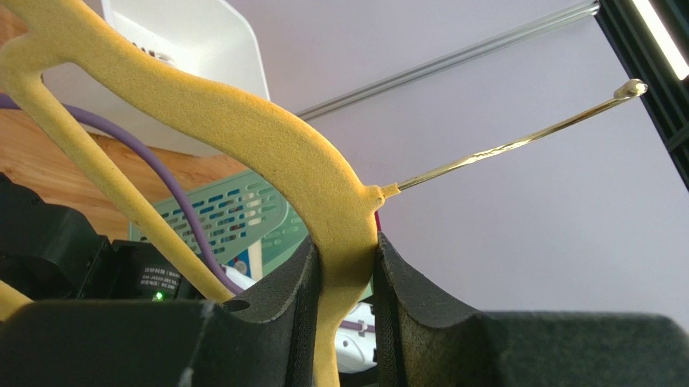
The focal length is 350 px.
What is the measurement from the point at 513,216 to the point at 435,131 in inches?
12.61

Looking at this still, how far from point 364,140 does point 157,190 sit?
0.640 meters

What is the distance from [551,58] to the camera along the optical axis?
93.3 centimetres

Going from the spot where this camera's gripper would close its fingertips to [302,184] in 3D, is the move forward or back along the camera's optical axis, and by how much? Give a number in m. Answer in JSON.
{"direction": "back", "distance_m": 0.033}

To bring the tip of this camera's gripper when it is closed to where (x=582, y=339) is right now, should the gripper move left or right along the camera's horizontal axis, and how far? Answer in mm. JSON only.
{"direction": "right", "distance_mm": 22}

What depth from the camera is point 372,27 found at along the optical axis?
91.2cm

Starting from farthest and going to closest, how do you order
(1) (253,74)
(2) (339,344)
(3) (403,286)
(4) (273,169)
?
(1) (253,74)
(2) (339,344)
(4) (273,169)
(3) (403,286)

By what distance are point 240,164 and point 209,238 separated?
16.18 inches

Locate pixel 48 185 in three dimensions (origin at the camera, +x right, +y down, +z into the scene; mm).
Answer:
(-382, -14, 438)

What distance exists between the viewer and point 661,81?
2.560 m

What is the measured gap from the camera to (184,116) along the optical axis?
0.110 meters

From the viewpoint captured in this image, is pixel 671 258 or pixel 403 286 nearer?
pixel 403 286

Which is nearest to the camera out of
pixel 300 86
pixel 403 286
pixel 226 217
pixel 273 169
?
pixel 403 286

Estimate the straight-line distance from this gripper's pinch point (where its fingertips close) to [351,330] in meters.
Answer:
0.225

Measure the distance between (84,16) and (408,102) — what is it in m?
1.024

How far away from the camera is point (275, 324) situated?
0.058m

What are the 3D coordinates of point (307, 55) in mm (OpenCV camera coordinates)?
(-118, -393, 968)

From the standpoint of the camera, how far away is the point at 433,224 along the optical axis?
0.939 meters

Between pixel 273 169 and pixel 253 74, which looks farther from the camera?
pixel 253 74

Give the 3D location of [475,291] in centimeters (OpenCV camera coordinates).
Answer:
(31.0, 23.2, 85.8)

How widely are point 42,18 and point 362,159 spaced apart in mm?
977

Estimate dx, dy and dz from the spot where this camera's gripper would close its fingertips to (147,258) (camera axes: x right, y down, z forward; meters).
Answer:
(-0.155, 0.028, 0.118)

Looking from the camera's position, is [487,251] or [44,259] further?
[487,251]

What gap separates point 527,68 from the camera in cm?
95.3

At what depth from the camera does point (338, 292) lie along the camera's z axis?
0.131 metres

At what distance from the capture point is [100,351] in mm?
31

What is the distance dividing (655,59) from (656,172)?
255.4cm
